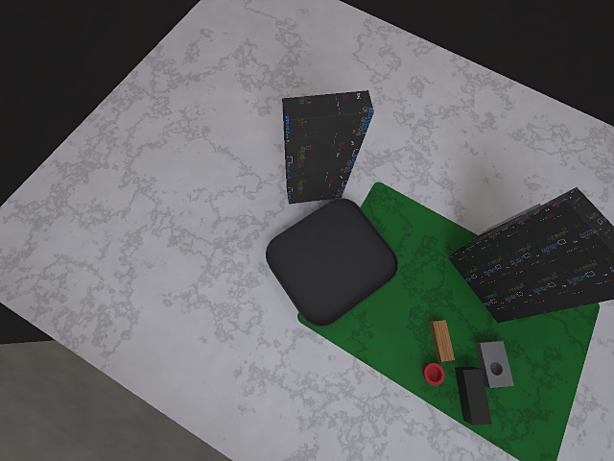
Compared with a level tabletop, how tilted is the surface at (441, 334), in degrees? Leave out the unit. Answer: 1
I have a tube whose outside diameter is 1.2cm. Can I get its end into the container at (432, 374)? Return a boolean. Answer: True
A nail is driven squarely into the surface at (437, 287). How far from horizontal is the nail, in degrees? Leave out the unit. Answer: 90
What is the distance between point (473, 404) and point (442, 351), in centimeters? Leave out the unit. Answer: 8.5
